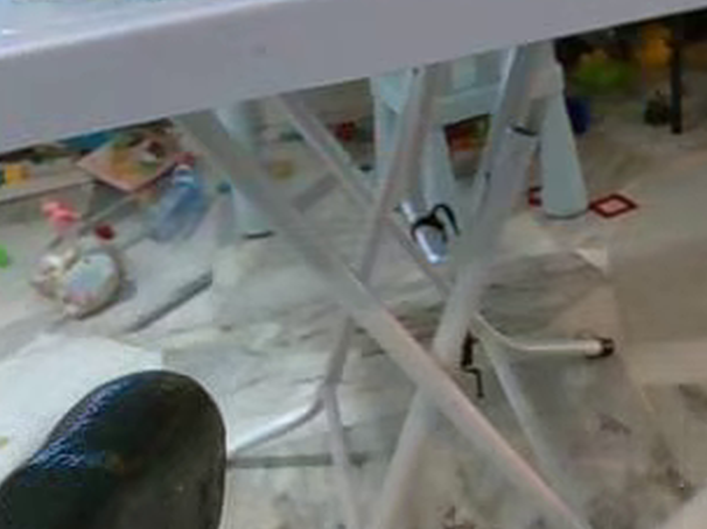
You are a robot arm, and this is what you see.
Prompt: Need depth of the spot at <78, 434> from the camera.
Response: about 85 mm

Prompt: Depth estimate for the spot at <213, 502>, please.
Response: about 101 mm

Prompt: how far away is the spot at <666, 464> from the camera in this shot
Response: about 1202 mm

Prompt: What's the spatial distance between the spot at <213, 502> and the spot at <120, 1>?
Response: about 436 mm

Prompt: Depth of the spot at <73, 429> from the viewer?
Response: about 88 mm

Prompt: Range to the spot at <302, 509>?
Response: about 1267 mm

